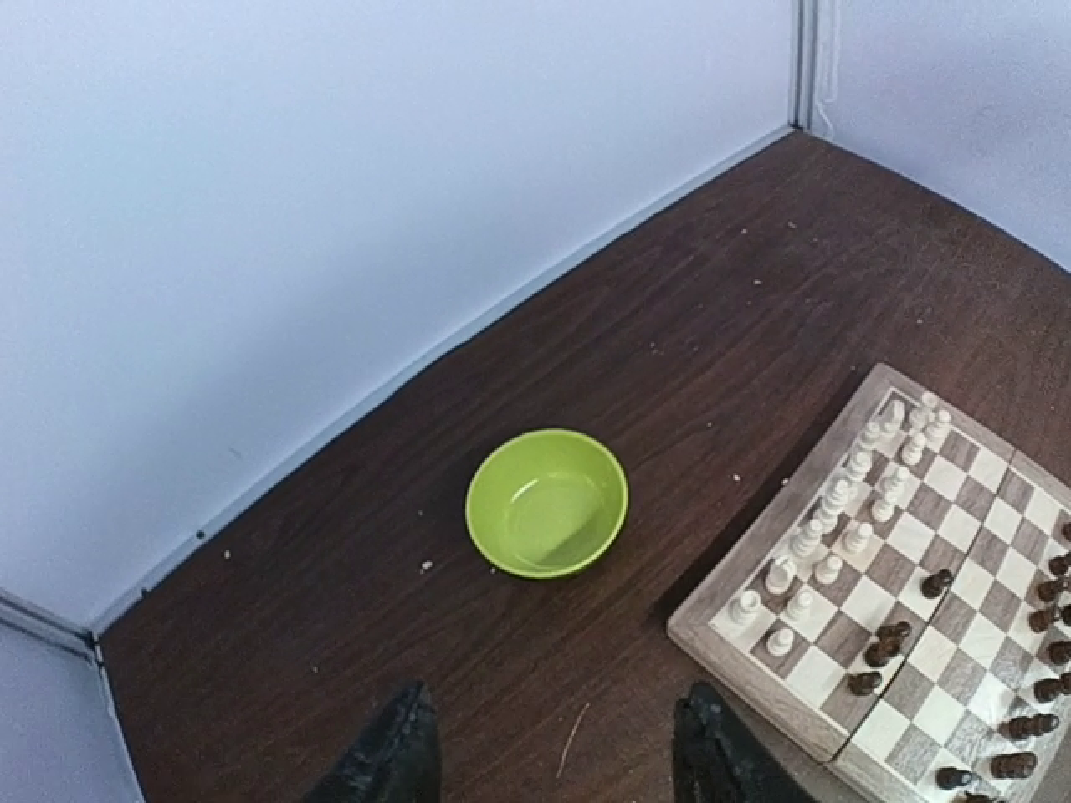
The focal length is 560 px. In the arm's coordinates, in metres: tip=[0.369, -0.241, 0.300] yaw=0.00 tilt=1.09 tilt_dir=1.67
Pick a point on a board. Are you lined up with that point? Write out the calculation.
Board: pixel (979, 514)
Going straight down, the gripper lands at: (640, 763)
Offset right in the image ≈ 0.270 m
Offset up in the image ≈ 0.132 m
Image right, in the arm's axes = (cos(yaw), sin(yaw)) = (cos(0.00), sin(0.00)) = (1.000, 0.000)
Image up, in the arm's axes = (-sin(yaw), cos(yaw)) = (0.000, 1.000)
Move = offset right · image right + offset up · image up = 0.270 · (1.000, 0.000) + 0.132 · (0.000, 1.000) = (0.270, 0.132) m
Goal = tip + move = (0.369, -0.241) + (0.270, 0.132) = (0.639, -0.109) m
Distance to move = √(0.270² + 0.132²) = 0.301 m
Lined up (within 0.02 m)? 0.301 ≥ 0.02, so no
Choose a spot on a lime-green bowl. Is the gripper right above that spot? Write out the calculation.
Lime-green bowl: pixel (548, 494)
Going straight down, the gripper lands at: (640, 763)
Offset right in the image ≈ -0.057 m
Offset up in the image ≈ 0.198 m
Image right, in the arm's axes = (cos(yaw), sin(yaw)) = (cos(0.00), sin(0.00)) = (1.000, 0.000)
Image up, in the arm's axes = (-sin(yaw), cos(yaw)) = (0.000, 1.000)
Move = offset right · image right + offset up · image up = -0.057 · (1.000, 0.000) + 0.198 · (0.000, 1.000) = (-0.057, 0.198) m
Goal = tip + move = (0.369, -0.241) + (-0.057, 0.198) = (0.312, -0.043) m
Distance to move = √((-0.057)² + 0.198²) = 0.206 m
Lined up (within 0.02 m)? 0.206 ≥ 0.02, so no
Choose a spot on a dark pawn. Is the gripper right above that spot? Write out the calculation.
Dark pawn: pixel (934, 586)
Going straight down, the gripper lands at: (640, 763)
Offset right in the image ≈ 0.206 m
Offset up in the image ≈ 0.082 m
Image right, in the arm's axes = (cos(yaw), sin(yaw)) = (cos(0.00), sin(0.00)) = (1.000, 0.000)
Image up, in the arm's axes = (-sin(yaw), cos(yaw)) = (0.000, 1.000)
Move = offset right · image right + offset up · image up = 0.206 · (1.000, 0.000) + 0.082 · (0.000, 1.000) = (0.206, 0.082) m
Goal = tip + move = (0.369, -0.241) + (0.206, 0.082) = (0.575, -0.159) m
Distance to move = √(0.206² + 0.082²) = 0.222 m
Lined up (within 0.02 m)? 0.222 ≥ 0.02, so no
